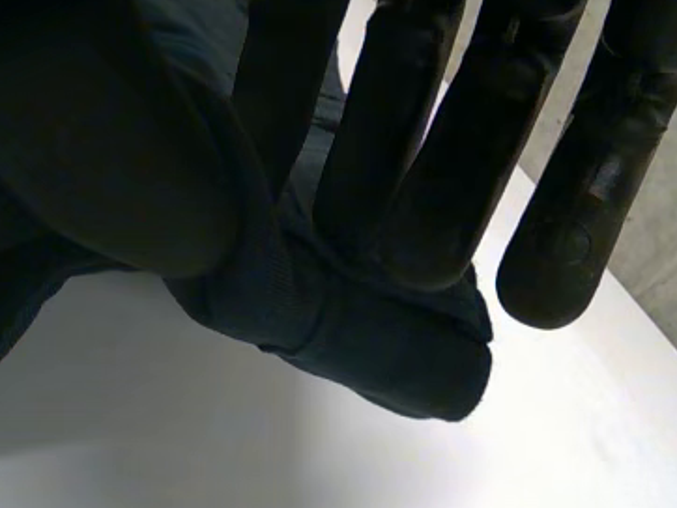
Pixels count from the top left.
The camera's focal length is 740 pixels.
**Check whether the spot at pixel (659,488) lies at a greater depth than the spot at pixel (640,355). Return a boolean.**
False

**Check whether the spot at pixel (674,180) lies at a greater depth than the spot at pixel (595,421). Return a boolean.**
True

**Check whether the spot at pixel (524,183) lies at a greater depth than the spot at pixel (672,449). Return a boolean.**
True

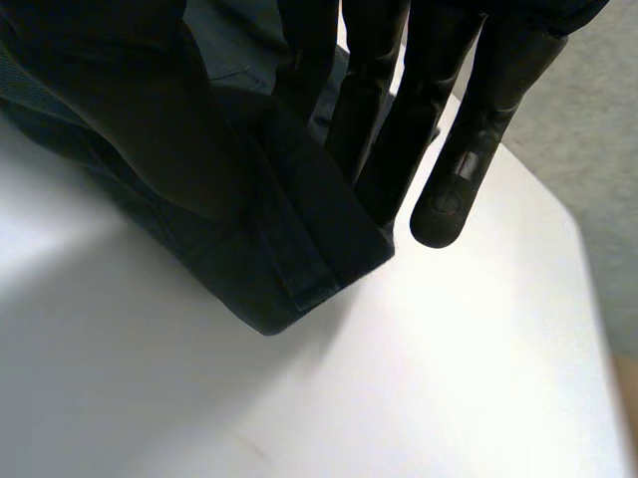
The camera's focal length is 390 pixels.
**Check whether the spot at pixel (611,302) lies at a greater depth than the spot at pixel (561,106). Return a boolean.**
True

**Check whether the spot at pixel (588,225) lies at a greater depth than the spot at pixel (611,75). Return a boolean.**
True

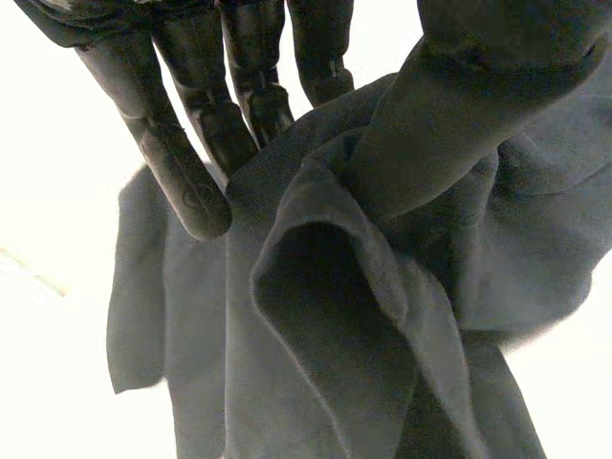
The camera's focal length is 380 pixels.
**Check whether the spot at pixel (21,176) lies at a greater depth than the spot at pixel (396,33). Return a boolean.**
False

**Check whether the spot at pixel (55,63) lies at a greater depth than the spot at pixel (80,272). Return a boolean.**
False

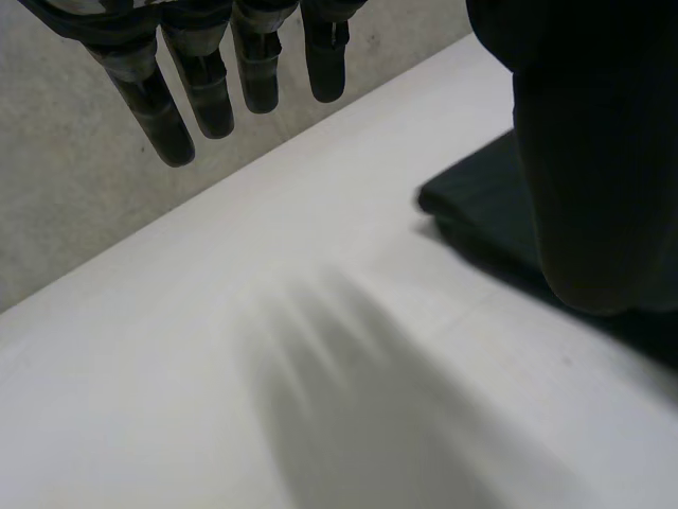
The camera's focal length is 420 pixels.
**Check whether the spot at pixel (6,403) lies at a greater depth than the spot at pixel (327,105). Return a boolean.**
False

